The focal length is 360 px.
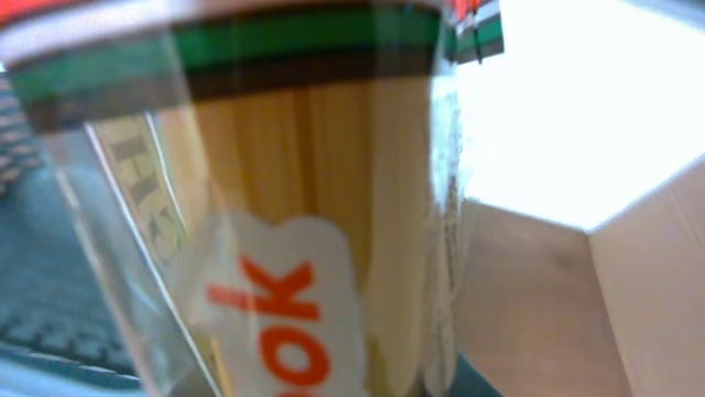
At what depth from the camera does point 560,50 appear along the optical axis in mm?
433

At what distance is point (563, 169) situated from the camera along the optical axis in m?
0.58

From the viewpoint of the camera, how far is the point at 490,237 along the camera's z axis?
0.64m

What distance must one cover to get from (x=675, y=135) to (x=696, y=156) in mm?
61

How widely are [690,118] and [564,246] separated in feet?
0.92

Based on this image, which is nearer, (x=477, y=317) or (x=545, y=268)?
(x=477, y=317)

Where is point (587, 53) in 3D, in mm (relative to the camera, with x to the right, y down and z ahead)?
(290, -174, 430)

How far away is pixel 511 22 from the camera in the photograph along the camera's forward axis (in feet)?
1.38

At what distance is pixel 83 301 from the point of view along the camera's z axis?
16.54 inches

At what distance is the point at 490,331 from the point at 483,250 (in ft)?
0.45

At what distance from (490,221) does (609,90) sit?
0.929 ft

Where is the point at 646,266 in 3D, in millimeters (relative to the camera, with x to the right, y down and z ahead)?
(476, 111, 568)

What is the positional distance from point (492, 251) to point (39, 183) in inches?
27.52

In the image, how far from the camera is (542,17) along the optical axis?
410mm

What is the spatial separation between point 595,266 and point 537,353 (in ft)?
0.77

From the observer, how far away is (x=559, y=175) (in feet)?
1.95

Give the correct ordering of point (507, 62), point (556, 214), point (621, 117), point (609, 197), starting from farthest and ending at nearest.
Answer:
point (556, 214), point (609, 197), point (621, 117), point (507, 62)

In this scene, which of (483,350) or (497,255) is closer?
(483,350)

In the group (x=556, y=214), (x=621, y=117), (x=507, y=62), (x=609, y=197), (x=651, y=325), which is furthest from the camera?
(x=556, y=214)

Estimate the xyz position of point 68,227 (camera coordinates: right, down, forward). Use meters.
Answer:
(-0.369, 0.040, 0.466)

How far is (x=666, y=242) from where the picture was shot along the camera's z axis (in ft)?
1.79

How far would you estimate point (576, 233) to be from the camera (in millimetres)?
693

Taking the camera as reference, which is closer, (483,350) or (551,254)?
(483,350)
